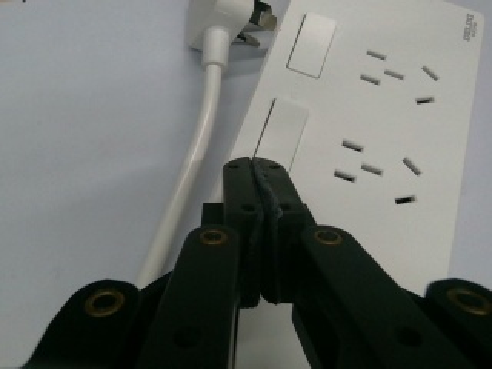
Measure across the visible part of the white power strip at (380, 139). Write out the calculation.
Real size ≈ 8.5 cm
Edge pixels: (245, 120), (463, 152)
Size in the image = √((463 - 245)² + (152 - 120)²) = 220 px
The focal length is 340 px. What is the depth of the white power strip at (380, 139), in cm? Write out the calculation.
Distance from the camera = focal length · real size / size in the image = 340 · 8.5 / 220 = 13.1 cm
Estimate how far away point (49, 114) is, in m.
0.14
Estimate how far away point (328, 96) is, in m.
0.13
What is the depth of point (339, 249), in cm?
6.9
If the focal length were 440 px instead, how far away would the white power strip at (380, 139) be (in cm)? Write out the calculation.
Distance from the camera = focal length · real size / size in the image = 440 · 8.5 / 220 = 17.0 cm
